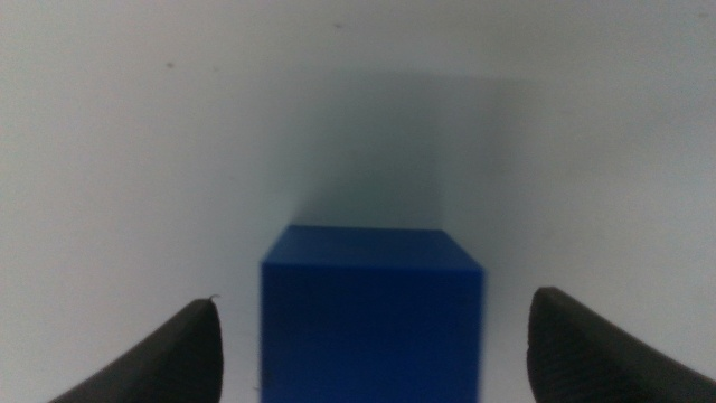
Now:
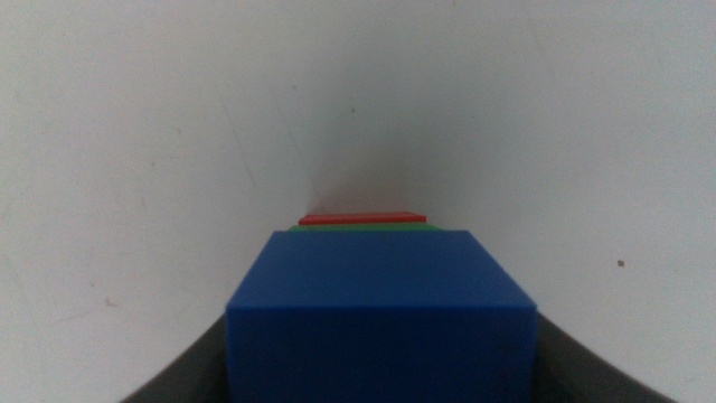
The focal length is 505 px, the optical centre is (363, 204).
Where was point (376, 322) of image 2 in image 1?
moved
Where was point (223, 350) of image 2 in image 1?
on the gripper
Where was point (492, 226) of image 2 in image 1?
out of view
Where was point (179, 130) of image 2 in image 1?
out of view
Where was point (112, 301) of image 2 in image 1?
out of view
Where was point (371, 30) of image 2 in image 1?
out of view
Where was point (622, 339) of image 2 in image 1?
out of view
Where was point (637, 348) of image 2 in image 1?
out of view
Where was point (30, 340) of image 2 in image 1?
out of view
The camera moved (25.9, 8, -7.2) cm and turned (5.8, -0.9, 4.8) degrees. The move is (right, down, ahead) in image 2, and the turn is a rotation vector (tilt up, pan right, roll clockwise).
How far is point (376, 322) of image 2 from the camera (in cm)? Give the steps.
Match in image 1: it moved, so can't triangulate
Depth by eye ≈ 9.6 cm
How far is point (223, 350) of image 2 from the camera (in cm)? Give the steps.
Match in image 1: it moves with the camera, so can't triangulate
Depth by eye ≈ 9.1 cm
